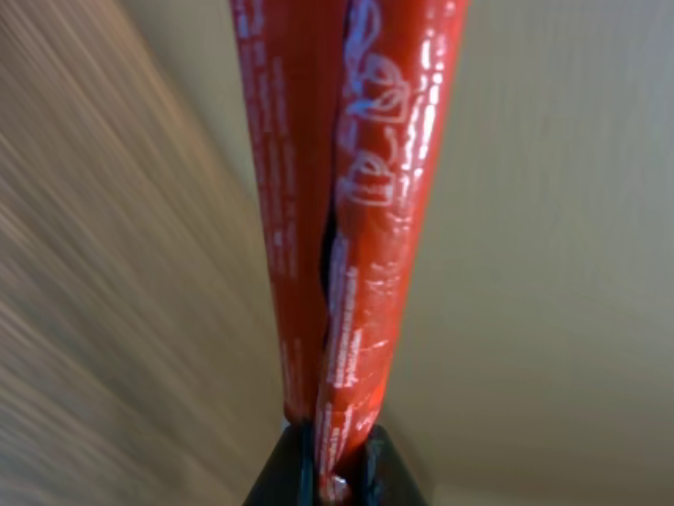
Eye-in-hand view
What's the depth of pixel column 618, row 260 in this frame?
Maybe 9.5 inches.
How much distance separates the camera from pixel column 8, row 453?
5.1 inches or so.
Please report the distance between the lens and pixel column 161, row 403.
Depth: 7.2 inches.
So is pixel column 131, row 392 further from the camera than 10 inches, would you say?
No.
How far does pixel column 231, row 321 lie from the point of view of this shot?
Pixel column 231, row 321 sits about 8.9 inches away.
